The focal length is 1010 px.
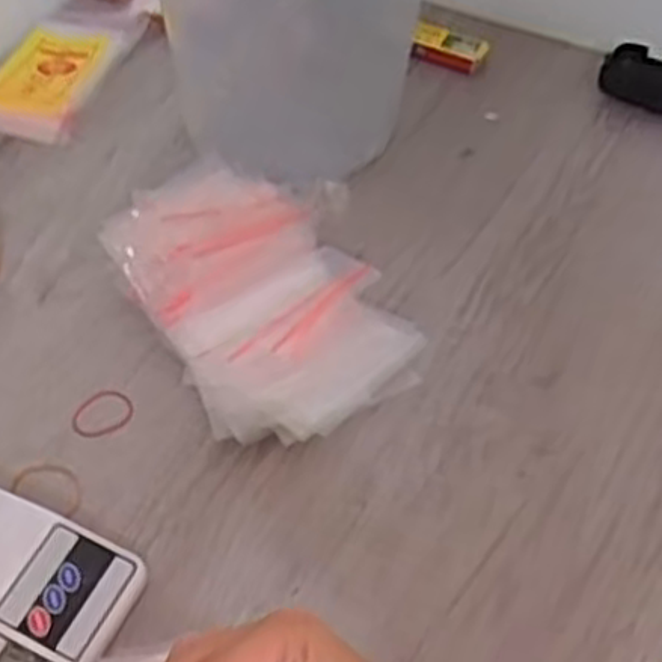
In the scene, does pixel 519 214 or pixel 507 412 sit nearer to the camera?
pixel 507 412

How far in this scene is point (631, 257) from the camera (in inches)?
29.56

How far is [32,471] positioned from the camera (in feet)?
1.997

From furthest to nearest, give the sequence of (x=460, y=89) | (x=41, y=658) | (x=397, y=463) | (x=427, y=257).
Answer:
(x=460, y=89)
(x=427, y=257)
(x=397, y=463)
(x=41, y=658)

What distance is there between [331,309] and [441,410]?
9.6 cm

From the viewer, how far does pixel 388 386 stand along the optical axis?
644 millimetres

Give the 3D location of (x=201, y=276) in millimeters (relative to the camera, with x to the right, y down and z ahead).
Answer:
(-85, -34, 655)

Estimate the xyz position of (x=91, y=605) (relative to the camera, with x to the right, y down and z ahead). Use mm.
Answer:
(-134, 153, 537)

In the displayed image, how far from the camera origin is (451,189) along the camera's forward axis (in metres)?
0.830

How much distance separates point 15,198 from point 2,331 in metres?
0.139

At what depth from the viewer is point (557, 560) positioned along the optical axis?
1.906 ft

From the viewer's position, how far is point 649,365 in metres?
0.688

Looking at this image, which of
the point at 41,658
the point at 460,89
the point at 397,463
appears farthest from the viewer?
the point at 460,89

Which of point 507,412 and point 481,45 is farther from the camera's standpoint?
point 481,45

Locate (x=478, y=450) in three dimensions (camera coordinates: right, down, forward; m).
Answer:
(0.091, 0.075, 0.633)

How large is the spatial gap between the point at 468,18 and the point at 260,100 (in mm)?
259

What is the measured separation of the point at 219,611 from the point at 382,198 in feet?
1.196

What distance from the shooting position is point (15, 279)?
722 mm

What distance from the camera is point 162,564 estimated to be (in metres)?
0.562

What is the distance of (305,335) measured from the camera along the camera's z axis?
0.643 m

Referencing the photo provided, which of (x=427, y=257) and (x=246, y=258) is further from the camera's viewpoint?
(x=427, y=257)

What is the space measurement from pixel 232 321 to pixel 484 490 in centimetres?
19.4

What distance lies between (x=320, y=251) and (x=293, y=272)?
2.6cm
